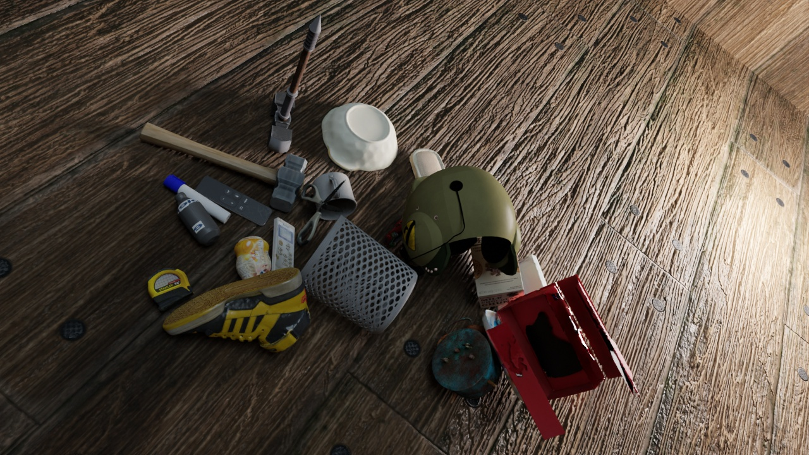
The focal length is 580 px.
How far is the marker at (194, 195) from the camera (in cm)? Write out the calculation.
Edges: (165, 178), (229, 219)
Real size across the view ~ 14.4 cm
Apparent size = sqrt((229 - 165)**2 + (219 - 178)**2) = 76 px
Distance from the camera = focal length * real size / apparent size = 580 * 14.4 / 76 = 109.9 cm
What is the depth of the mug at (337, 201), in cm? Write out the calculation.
Edges: (322, 174), (336, 219)
Real size across the view ~ 9.6 cm
Apparent size = sqrt((336 - 322)**2 + (219 - 174)**2) = 47 px
Distance from the camera = focal length * real size / apparent size = 580 * 9.6 / 47 = 118.5 cm
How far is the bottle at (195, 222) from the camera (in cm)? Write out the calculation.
Edges: (176, 194), (215, 242)
Real size across the view ~ 11.4 cm
Apparent size = sqrt((215 - 176)**2 + (242 - 194)**2) = 62 px
Distance from the camera = focal length * real size / apparent size = 580 * 11.4 / 62 = 106.6 cm
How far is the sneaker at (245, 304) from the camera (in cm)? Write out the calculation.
Edges: (165, 330), (305, 288)
Real size across the view ~ 25.0 cm
Apparent size = sqrt((305 - 165)**2 + (330 - 288)**2) = 146 px
Distance from the camera = focal length * real size / apparent size = 580 * 25.0 / 146 = 99.3 cm
